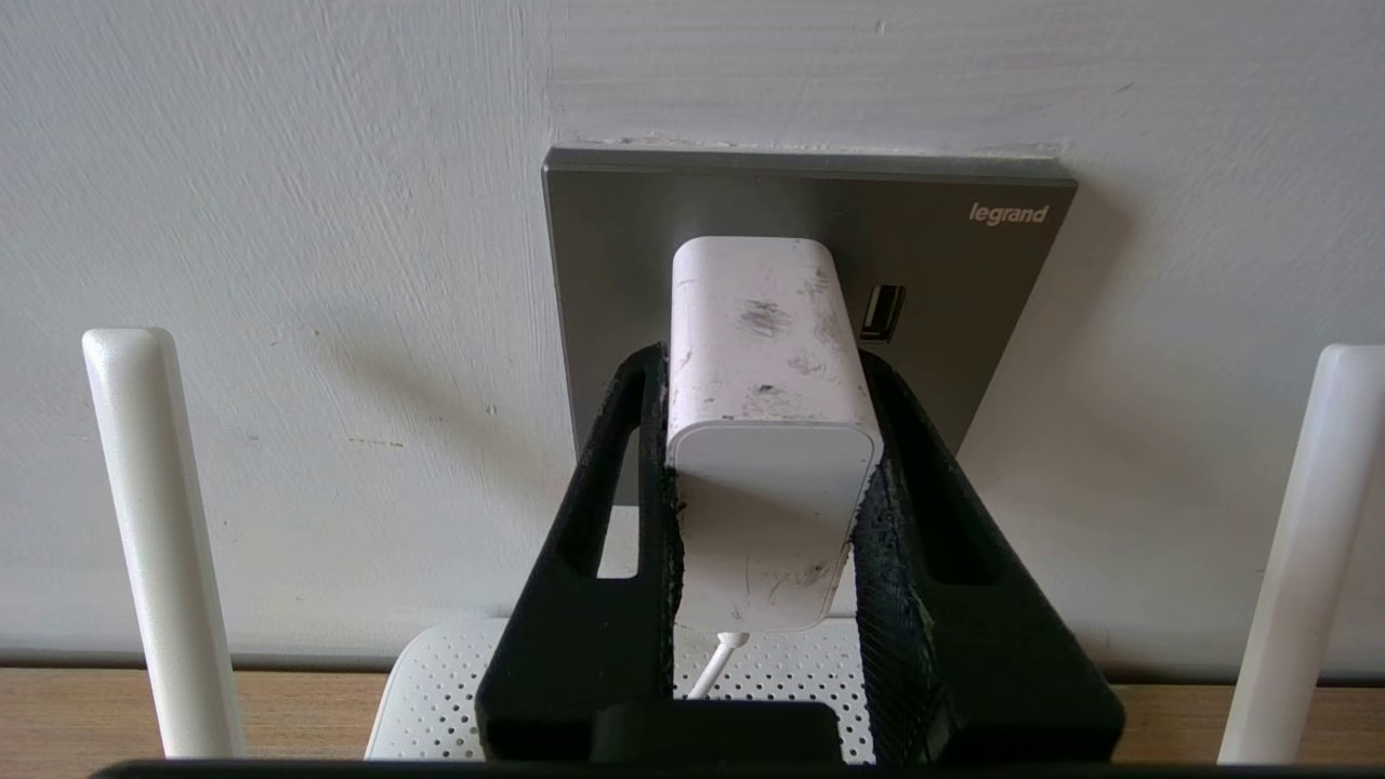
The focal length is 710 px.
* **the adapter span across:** 3 cm
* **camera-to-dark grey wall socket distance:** 13 cm
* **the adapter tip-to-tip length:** 7 cm
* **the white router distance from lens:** 20 cm
